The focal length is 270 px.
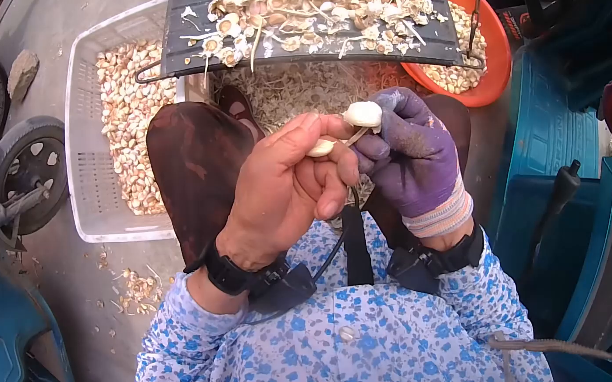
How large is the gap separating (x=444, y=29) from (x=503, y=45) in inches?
23.06

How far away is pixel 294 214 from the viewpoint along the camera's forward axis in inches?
8.71

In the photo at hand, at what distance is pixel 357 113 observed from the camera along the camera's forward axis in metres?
0.190

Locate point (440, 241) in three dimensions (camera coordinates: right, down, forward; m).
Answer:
(0.128, 0.051, 0.233)

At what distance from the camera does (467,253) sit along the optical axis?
0.214m

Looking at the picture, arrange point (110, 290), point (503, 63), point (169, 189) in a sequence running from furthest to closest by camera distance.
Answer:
1. point (110, 290)
2. point (503, 63)
3. point (169, 189)

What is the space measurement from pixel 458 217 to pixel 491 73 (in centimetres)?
86.1

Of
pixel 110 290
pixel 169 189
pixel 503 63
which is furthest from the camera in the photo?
pixel 110 290

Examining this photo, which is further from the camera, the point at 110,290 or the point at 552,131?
the point at 110,290

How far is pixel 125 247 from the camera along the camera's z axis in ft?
2.633

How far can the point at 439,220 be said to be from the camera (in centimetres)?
21.6

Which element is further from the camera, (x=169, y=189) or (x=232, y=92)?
(x=232, y=92)

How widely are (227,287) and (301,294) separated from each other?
6.4 centimetres

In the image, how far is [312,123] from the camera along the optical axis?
0.193m

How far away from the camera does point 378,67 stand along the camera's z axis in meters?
0.777

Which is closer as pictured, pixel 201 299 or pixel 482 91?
pixel 201 299

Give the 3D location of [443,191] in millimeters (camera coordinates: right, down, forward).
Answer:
(112, 2, 199)

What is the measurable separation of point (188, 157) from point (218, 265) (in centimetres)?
16.7

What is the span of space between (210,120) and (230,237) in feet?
0.690

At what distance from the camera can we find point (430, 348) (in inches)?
7.95

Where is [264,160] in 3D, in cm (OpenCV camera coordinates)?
(-3.0, -2.1, 18.8)

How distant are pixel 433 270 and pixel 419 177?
10.9cm

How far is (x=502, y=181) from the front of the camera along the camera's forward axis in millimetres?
590
